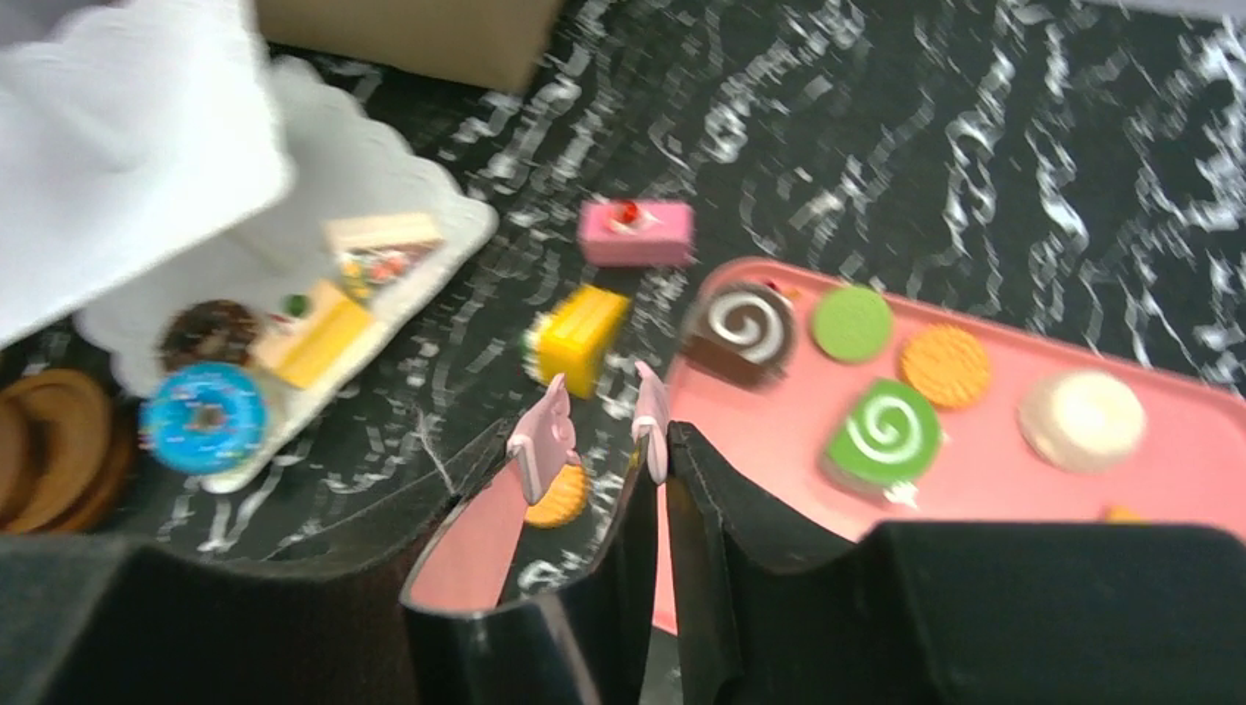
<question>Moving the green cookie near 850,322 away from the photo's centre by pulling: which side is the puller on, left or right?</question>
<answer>right</answer>
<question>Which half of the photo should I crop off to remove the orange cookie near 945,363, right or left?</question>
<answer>right</answer>
